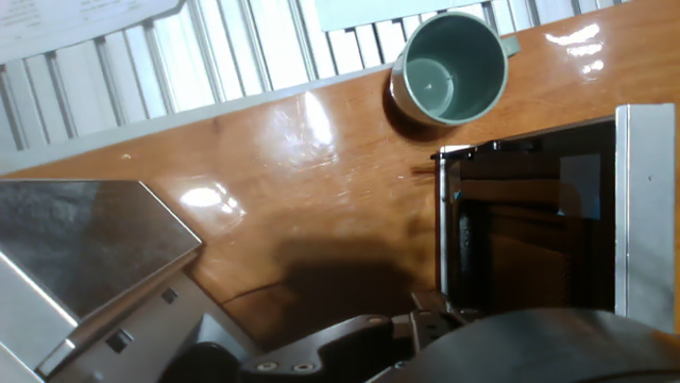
> Less than 560 millimetres from the camera: is that where the spot at pixel (152, 222) is?
Yes.
> How far is the spot at pixel (374, 282) from me, looking through this camera, in millimeters? No need to be exact.
469 millimetres.
> How far does the spot at pixel (334, 25) lie from the point of view of this shot, in millimeters? No need to be exact.
458 millimetres.
> Please tell me the depth of the spot at pixel (83, 365) as seen from the camera. I need it in millimeters. No need to be exact.
217 millimetres.
